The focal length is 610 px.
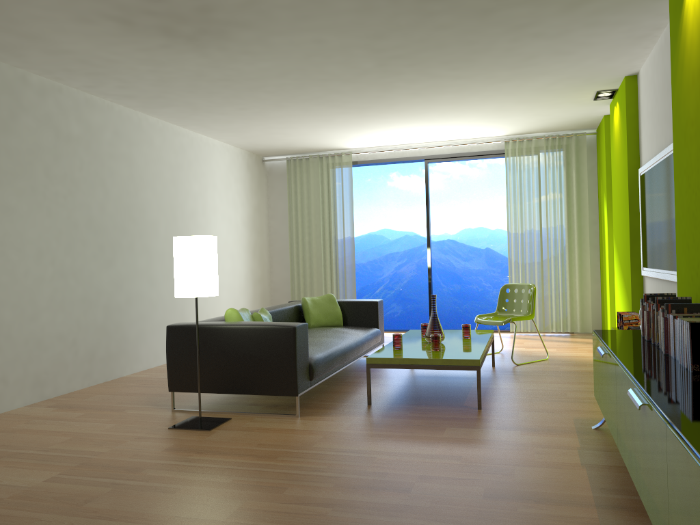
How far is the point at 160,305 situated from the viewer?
21.2 ft

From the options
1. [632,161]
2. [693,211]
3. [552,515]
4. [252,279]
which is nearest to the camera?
[552,515]

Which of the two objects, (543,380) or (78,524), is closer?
(78,524)

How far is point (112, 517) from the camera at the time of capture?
8.42 ft

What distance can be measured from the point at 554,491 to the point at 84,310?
4.25 meters

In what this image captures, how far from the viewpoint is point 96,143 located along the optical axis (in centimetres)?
557

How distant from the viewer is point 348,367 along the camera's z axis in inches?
235

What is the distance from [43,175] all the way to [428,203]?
5.09 metres

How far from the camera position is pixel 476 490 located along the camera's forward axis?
2.74m

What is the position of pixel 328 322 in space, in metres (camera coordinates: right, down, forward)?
(-0.22, 0.62, 6.22)

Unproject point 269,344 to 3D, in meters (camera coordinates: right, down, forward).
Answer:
(-0.55, 0.56, 4.14)

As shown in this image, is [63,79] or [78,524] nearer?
[78,524]

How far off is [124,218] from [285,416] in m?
2.91

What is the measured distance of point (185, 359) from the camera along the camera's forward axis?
14.2 feet

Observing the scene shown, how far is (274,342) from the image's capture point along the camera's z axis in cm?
413

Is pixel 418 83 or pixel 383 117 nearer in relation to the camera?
pixel 418 83

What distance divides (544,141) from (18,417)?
6.62 metres

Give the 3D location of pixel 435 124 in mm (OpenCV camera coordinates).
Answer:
(1023, -1643, 7229)

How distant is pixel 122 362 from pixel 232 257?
252 centimetres

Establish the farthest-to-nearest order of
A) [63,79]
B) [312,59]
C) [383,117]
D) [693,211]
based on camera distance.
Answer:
[383,117] → [63,79] → [312,59] → [693,211]

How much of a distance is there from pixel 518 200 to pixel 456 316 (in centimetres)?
686

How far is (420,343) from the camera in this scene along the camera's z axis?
502 centimetres

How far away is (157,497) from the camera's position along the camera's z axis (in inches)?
109
